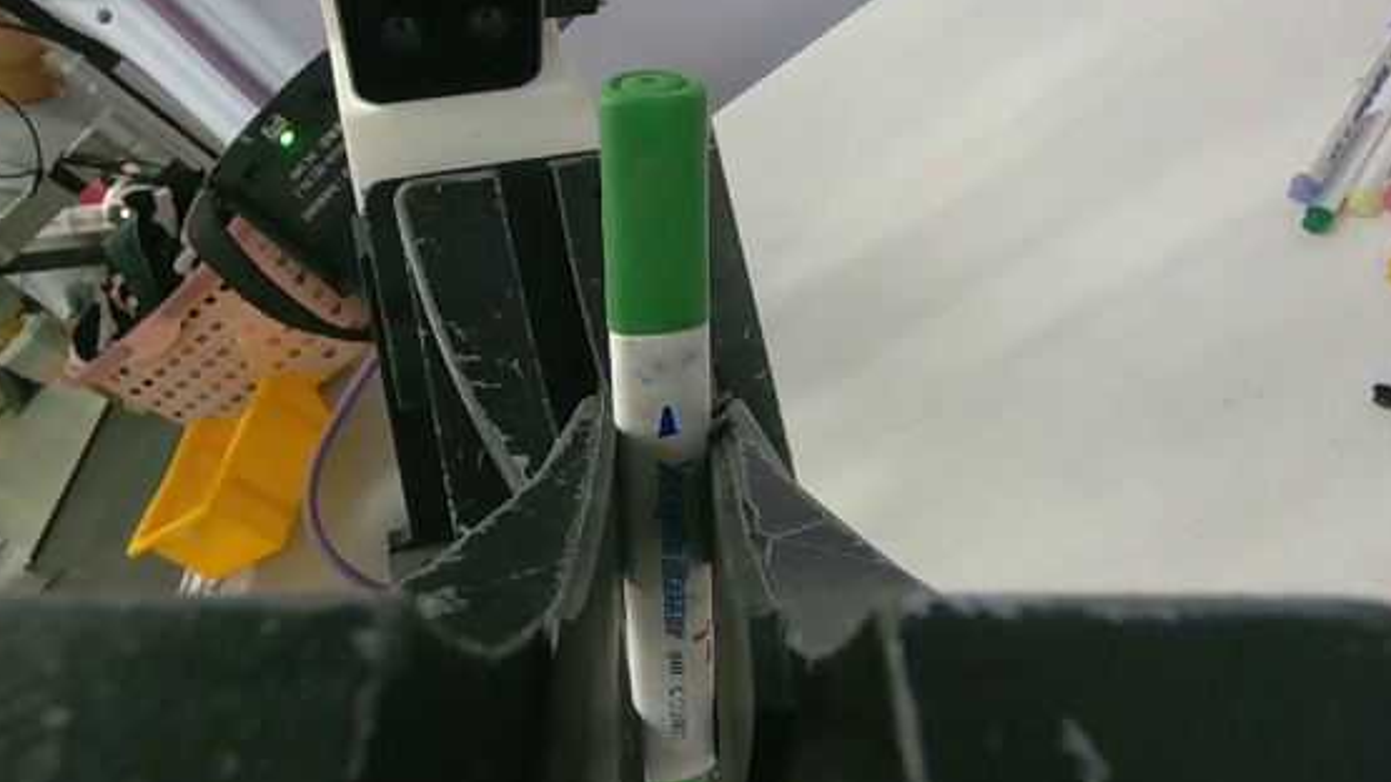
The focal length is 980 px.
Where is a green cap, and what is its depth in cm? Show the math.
Location: (650, 111)
Endpoints: (654, 71), (654, 334)
Size in the image = 334 - 71 = 263 px
True size ≈ 3.1 cm
Distance = focal length × true size / size in the image = 980 × 3.1 / 263 = 11.6 cm
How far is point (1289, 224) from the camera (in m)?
0.41
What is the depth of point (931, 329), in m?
0.51
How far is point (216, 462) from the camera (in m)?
0.89
